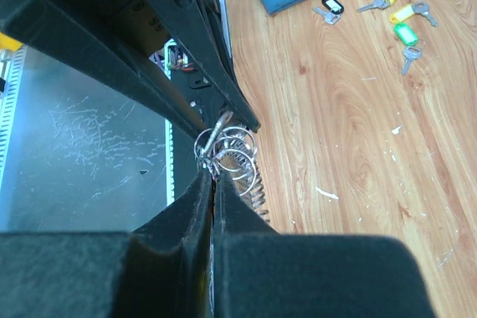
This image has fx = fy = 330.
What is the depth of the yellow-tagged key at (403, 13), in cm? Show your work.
Physical size ~ 4.0 cm
Edge pixels: (391, 22), (411, 8)
Size in pixels = sqrt((411 - 391)**2 + (22 - 8)**2) = 24 px
Depth = focal length * physical size / size in pixels = 330 * 4.0 / 24 = 55.0 cm
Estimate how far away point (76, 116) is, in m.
0.625
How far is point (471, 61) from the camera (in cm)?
48.1
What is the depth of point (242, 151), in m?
0.159
